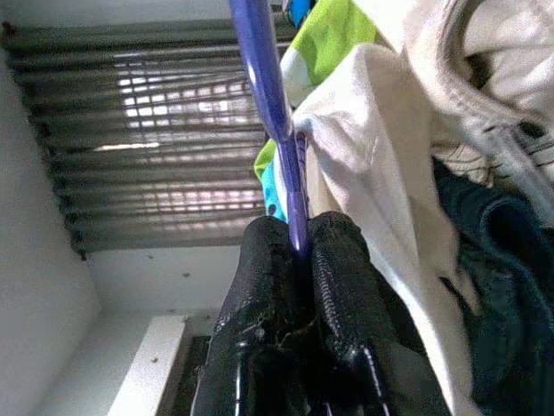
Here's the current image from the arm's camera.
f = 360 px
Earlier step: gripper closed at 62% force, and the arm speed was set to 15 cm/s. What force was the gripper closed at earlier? The gripper was closed at 62% force.
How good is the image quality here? The image is somewhat grainy and soft, with light coming through the window.
Pixel (304, 252) and pixel (520, 273): which one is nearer to the camera? Tell me briefly. Pixel (304, 252) is the nearer one.
Work out whether the purple bar at (278, 120) or pixel (470, 284) is the more distant one. Tell me briefly. That's pixel (470, 284).
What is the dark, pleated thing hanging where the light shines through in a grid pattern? It is a curtain over a window.
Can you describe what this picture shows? A black gripper holds a purple rod-like object beside a pile of clothes or fabric, in a room with a curtained window that appears sideways.
From the camera's point of view, which is nearer: pixel (463, 28) or pixel (472, 341)? Tell me briefly. Pixel (463, 28), it seems.
